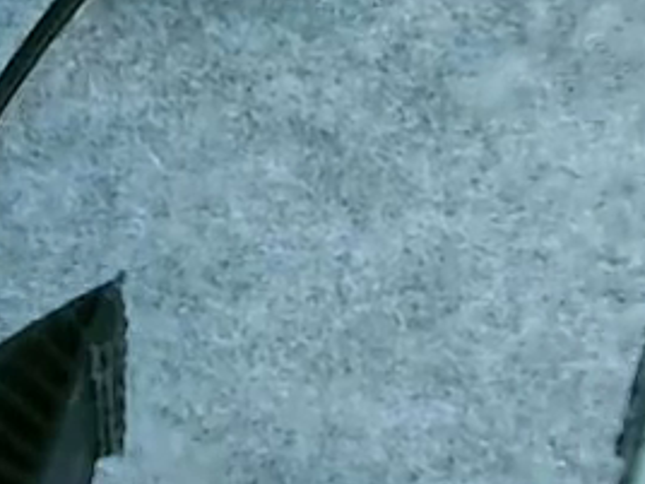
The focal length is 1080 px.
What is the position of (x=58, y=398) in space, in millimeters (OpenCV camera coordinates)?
(-27, 16, 111)

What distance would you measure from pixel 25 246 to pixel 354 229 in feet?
0.176

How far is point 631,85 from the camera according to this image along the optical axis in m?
0.166

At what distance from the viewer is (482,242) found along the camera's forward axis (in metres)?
0.176

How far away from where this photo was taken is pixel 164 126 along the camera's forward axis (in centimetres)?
16.6

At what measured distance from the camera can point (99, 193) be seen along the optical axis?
17.1 centimetres

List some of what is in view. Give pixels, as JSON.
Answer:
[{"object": "cable", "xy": [13, 85]}]

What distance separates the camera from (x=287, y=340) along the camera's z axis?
0.184 meters

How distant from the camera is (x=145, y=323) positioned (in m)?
0.182

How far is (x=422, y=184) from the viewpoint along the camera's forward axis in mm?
172

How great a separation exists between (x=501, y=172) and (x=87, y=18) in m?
0.067

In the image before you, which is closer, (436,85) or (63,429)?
(63,429)

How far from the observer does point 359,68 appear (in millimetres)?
163

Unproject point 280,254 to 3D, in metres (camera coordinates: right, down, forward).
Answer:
(-0.007, 0.002, 0.176)

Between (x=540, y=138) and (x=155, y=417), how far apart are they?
0.262 feet

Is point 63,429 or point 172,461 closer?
point 63,429

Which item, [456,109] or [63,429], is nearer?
[63,429]

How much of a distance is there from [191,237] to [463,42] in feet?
0.170
